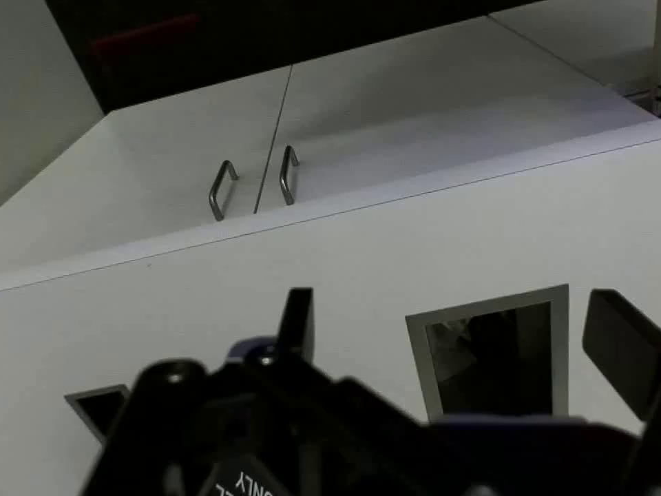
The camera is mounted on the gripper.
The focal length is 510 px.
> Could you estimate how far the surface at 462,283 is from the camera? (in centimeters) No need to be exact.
Roughly 49 cm from the viewpoint.
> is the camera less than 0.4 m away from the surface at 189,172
No
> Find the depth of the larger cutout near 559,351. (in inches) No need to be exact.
22 in, roughly.
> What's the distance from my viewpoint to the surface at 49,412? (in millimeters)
Maybe 584 mm.
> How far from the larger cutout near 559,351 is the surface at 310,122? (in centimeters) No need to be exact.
roughly 47 cm
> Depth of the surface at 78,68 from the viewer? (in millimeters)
1169 mm from the camera.
